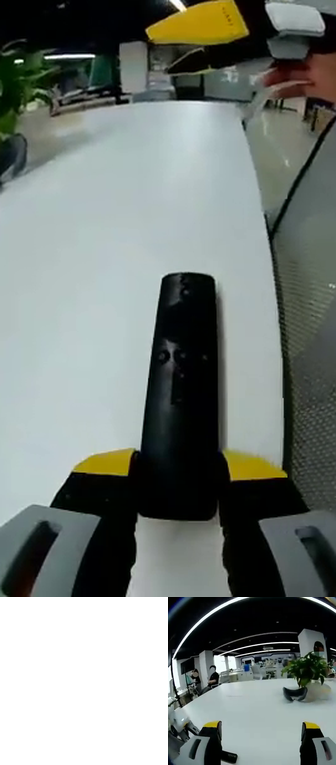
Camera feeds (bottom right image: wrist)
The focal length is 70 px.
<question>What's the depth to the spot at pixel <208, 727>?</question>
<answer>7.5 cm</answer>
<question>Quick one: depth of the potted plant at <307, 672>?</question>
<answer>36.2 cm</answer>
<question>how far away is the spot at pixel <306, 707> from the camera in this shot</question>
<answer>31.9 cm</answer>
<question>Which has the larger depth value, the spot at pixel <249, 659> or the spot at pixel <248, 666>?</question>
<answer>the spot at pixel <249, 659></answer>
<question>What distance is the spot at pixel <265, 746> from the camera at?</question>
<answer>16.9 cm</answer>
